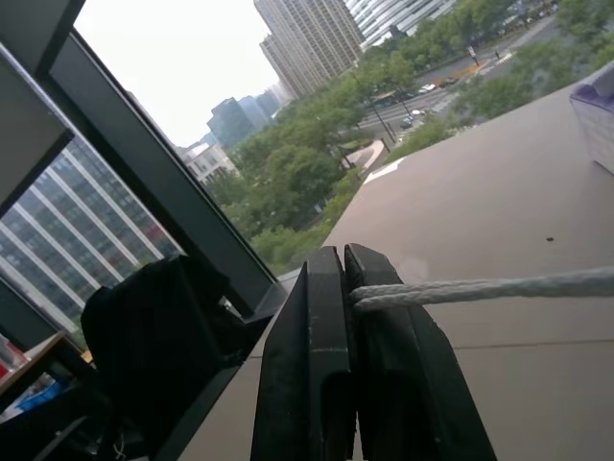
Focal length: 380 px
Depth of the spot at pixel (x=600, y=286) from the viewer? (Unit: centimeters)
6.0
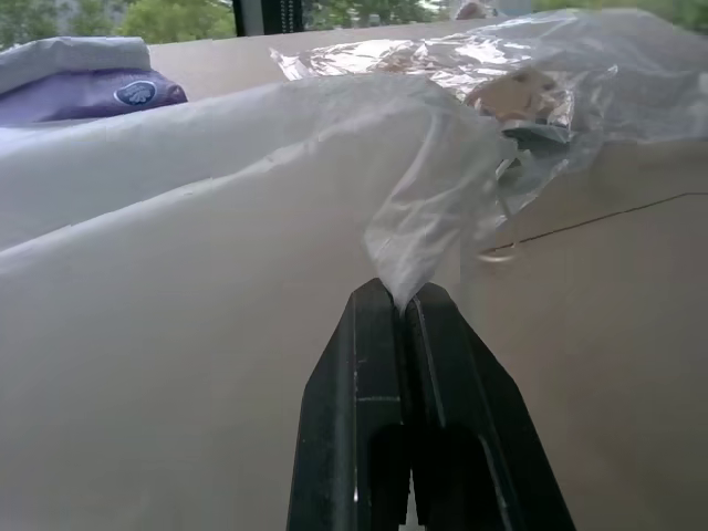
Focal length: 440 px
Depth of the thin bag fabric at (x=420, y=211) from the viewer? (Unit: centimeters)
9.6
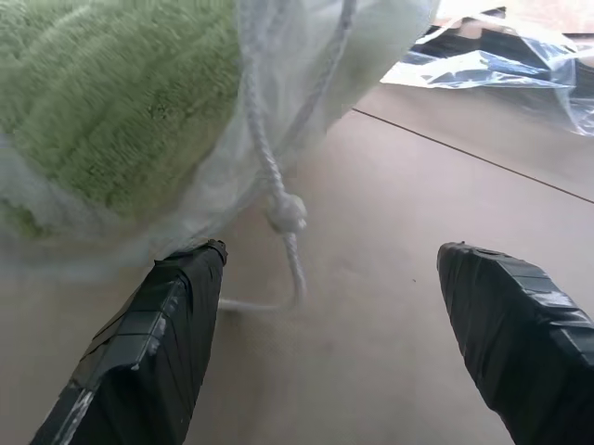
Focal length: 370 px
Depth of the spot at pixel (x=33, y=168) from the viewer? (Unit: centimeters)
6.8
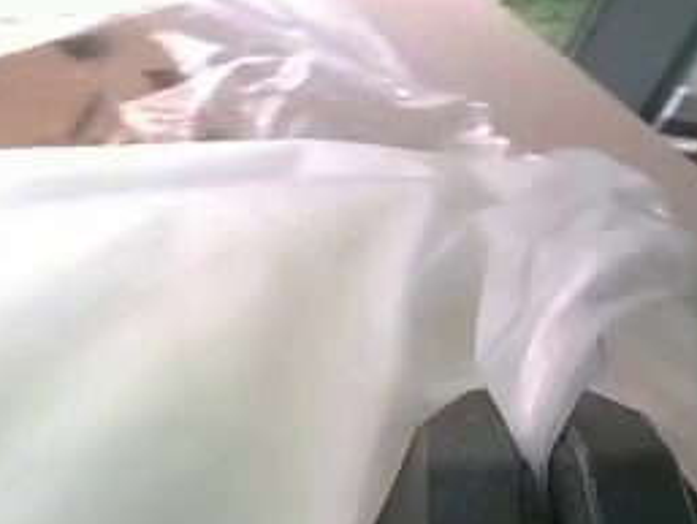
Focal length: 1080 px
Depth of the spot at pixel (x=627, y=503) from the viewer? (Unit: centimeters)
7.0
